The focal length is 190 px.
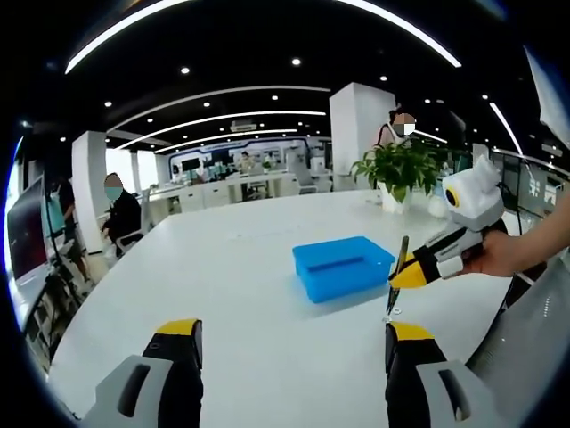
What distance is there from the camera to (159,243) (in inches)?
22.63

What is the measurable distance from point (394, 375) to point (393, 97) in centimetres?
419.6

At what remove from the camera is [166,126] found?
11.584ft

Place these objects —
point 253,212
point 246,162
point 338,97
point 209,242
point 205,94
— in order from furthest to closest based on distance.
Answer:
1. point 246,162
2. point 338,97
3. point 205,94
4. point 253,212
5. point 209,242

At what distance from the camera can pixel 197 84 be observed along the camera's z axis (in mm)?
2157

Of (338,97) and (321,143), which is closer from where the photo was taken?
(338,97)

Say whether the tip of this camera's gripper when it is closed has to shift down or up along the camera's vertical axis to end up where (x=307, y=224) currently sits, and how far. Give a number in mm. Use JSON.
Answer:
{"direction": "up", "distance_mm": 86}

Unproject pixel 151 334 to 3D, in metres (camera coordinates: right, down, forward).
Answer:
(-0.239, 0.172, 0.209)

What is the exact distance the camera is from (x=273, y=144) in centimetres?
495.6

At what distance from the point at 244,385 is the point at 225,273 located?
0.27 meters

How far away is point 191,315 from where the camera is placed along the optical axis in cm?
26.7

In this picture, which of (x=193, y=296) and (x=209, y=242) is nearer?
(x=193, y=296)

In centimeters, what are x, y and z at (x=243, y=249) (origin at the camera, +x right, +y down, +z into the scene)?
(-14.3, 4.8, 50.8)

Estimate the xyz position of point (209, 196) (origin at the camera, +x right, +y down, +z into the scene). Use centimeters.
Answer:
(-123.2, -50.9, 247.9)

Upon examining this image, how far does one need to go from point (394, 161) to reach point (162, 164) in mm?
6291

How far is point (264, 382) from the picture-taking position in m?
0.17

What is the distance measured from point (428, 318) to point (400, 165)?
56.8 cm

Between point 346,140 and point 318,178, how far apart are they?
3.121 ft

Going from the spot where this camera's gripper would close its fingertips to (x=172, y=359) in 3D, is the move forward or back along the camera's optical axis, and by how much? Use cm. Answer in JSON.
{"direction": "back", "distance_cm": 6.3}

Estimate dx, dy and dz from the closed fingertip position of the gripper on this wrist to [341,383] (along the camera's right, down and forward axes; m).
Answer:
(0.049, 0.114, 0.042)

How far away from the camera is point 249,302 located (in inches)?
11.98

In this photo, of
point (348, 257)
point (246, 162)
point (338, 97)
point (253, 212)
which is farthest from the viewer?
point (246, 162)

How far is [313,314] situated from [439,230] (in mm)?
572

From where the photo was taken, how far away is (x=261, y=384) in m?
0.16

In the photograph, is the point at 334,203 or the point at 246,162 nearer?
the point at 334,203

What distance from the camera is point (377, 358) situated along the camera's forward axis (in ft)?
0.60

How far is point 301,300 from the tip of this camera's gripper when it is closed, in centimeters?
20.0
